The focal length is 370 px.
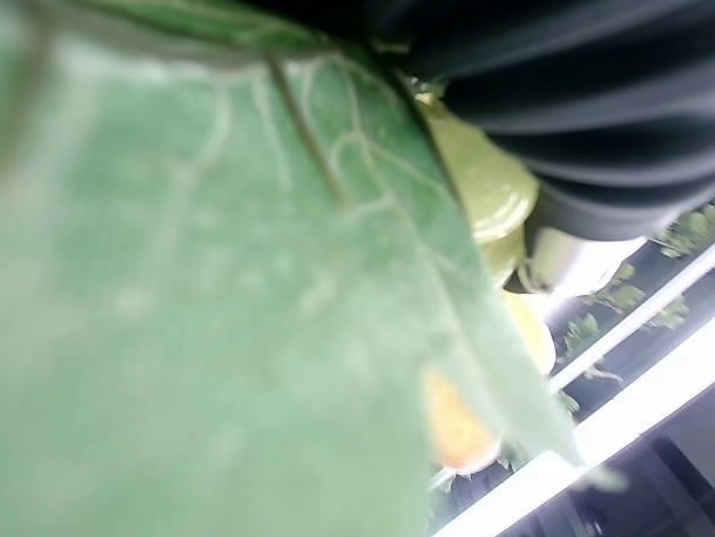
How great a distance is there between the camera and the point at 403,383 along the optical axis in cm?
7.6

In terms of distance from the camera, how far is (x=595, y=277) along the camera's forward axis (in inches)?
3.39

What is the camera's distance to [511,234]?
108 mm

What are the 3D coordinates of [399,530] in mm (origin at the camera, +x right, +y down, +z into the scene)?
(7, 47, 63)

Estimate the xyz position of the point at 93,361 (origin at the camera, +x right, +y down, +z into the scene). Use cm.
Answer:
(-4.4, 1.6, 6.1)

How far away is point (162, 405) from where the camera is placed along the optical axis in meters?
0.061

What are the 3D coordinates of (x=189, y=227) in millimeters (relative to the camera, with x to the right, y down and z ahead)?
(-33, -8, 74)

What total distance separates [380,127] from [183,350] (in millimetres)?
69

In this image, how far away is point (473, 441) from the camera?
7.9cm

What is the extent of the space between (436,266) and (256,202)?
0.148 ft

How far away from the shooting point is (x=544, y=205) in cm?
9.6

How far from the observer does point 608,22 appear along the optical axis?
2.16 inches

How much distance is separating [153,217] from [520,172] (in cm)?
8.9

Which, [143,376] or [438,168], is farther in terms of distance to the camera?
[438,168]

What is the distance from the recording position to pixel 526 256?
109 millimetres

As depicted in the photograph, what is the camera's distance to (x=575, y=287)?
90 millimetres

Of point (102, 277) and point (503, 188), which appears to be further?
point (503, 188)

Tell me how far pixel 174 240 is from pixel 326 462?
5.1cm

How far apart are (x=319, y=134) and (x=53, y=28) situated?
52 mm

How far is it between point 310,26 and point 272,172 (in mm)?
29
